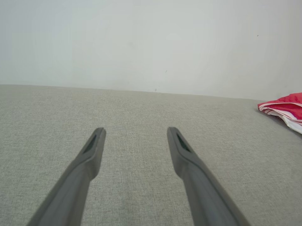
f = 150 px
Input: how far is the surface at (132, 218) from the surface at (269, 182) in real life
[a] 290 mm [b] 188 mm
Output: b
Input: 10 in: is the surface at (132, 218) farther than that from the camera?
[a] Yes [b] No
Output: b
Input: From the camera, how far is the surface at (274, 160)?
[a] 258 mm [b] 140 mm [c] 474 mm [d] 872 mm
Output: a
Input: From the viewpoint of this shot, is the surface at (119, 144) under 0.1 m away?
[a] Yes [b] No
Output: b
